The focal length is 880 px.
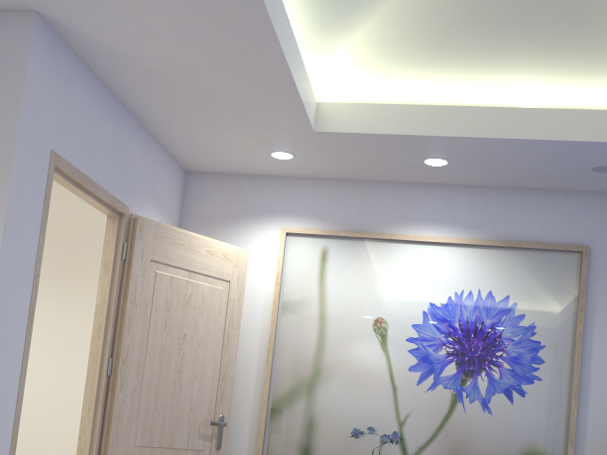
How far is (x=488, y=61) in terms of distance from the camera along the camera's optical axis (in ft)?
14.0

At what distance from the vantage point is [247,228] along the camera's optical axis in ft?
17.1

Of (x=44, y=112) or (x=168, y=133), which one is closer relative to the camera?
(x=44, y=112)

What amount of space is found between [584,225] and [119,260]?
251cm

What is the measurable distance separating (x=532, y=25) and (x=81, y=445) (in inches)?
111

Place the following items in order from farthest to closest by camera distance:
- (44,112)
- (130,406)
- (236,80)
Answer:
(130,406) > (236,80) > (44,112)

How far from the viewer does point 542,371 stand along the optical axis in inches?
188

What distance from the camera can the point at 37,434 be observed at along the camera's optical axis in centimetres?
509

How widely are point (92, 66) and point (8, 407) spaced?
4.96 ft

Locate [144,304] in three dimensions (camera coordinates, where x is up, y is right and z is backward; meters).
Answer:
(-0.39, -0.80, -4.37)

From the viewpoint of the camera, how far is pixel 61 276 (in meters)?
5.30

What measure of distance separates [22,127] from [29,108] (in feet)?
0.29

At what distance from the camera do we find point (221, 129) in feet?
14.7

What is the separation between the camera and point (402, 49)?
4.28m

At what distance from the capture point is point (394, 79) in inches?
174

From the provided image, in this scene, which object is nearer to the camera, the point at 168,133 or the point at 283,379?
the point at 168,133

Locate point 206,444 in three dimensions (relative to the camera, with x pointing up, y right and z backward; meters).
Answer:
(-1.18, -0.52, -4.66)

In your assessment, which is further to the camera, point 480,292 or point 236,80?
point 480,292

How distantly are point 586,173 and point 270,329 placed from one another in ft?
6.11

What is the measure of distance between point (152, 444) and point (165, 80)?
1.81m

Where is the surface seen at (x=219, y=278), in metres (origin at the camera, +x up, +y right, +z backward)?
(-0.28, -0.46, -4.81)

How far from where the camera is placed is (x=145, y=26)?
3375mm

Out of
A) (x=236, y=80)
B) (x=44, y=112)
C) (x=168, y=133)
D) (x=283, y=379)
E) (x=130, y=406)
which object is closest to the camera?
(x=44, y=112)
